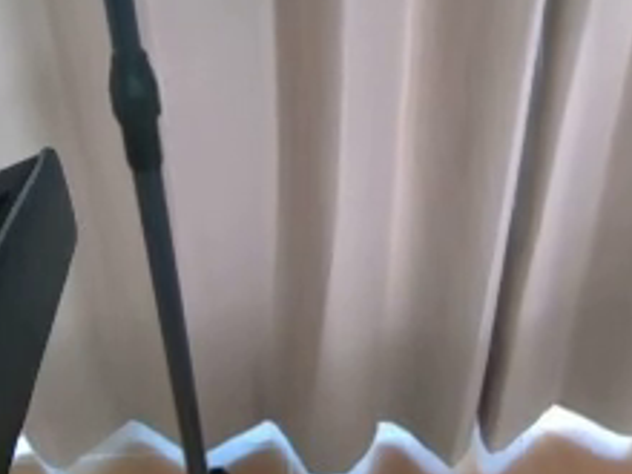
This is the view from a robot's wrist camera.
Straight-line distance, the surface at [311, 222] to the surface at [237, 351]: 28.7 centimeters.
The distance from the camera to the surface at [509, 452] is 144.5 centimeters.
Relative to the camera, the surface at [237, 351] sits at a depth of 128.7 centimeters.
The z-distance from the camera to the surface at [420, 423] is 139.1 centimeters.
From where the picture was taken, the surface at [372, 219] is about 111.2 centimeters away.
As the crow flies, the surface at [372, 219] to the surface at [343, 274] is 7.4 centimeters.
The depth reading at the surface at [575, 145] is 100.0 centimeters.
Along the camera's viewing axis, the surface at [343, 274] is 112.7 centimeters out.
